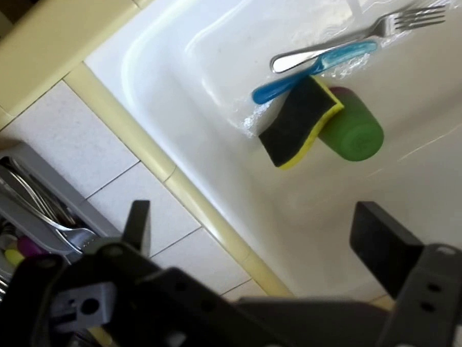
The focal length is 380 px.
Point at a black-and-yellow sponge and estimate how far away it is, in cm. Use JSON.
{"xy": [301, 121], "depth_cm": 49.9}
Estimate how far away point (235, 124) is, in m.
0.55
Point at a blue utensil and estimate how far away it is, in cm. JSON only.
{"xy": [282, 87], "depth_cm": 52.0}
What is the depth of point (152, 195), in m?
0.41
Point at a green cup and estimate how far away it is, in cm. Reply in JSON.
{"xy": [355, 128], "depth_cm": 45.5}
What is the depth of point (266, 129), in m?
0.55
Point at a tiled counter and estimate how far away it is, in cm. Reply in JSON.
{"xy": [73, 125], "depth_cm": 36.2}
